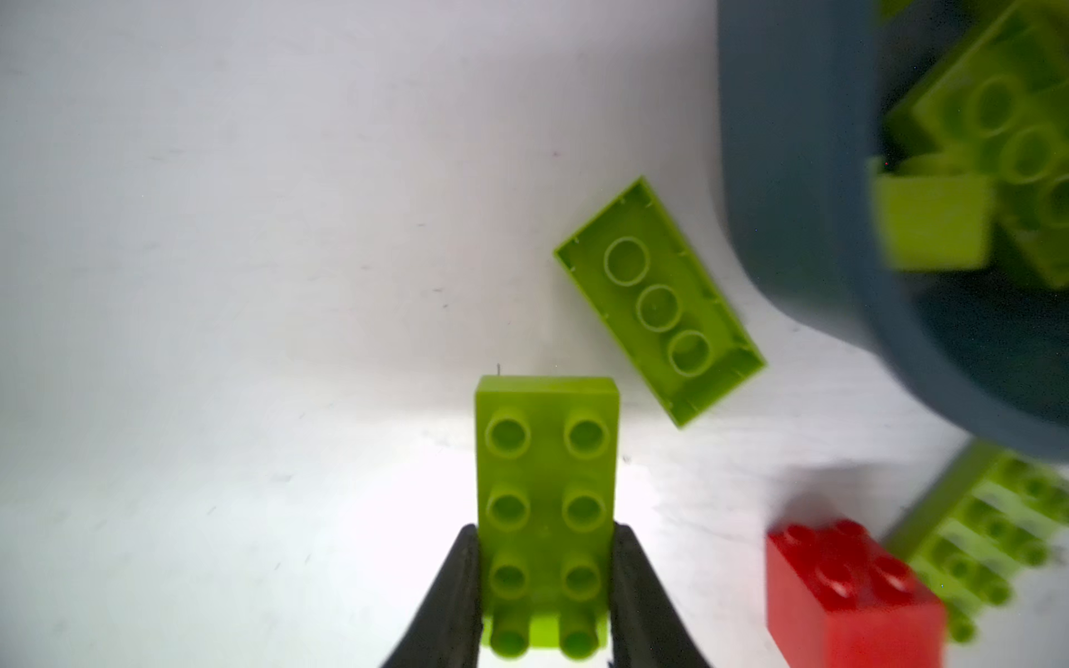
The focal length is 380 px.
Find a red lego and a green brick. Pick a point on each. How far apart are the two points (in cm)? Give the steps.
Red lego: at (855, 613), depth: about 10.4 cm
Green brick: at (629, 260), depth: about 11.2 cm
Difference across the image: about 11.2 cm
Depth difference = 11.2 - 10.4 = 0.8 cm
Distance = sqrt(difference across the image^2 + depth difference^2) = sqrt(11.2^2 + 0.8^2) = 11.2 cm
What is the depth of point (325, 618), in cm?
14.7
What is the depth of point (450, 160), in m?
0.118
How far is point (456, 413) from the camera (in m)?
0.131
